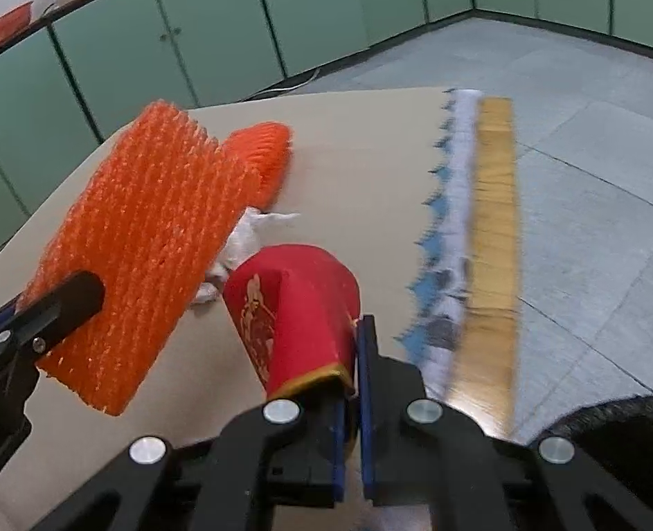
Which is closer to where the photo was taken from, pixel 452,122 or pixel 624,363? pixel 452,122
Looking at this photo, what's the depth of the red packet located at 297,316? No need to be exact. ~4 inches
